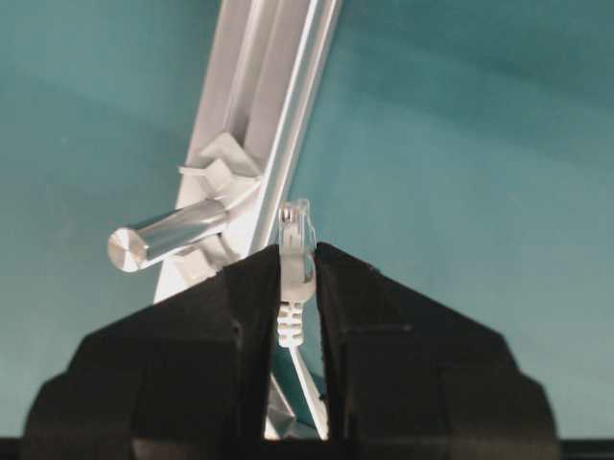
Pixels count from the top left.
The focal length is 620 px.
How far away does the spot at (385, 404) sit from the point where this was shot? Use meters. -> 0.074 meters
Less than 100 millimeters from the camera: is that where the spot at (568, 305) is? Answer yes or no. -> no
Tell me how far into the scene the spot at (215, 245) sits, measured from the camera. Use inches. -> 8.2 inches
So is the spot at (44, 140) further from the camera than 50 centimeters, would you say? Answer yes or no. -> no
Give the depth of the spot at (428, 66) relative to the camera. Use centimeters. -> 20.7 centimeters
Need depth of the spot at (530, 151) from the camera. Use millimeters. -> 203 millimeters
